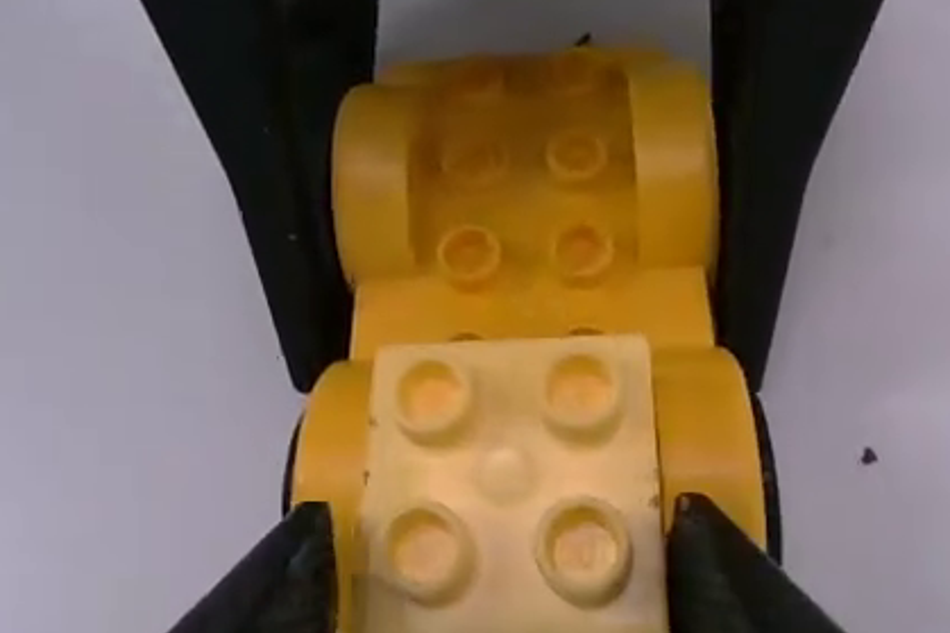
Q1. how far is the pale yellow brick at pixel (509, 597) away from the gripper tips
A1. 6 millimeters

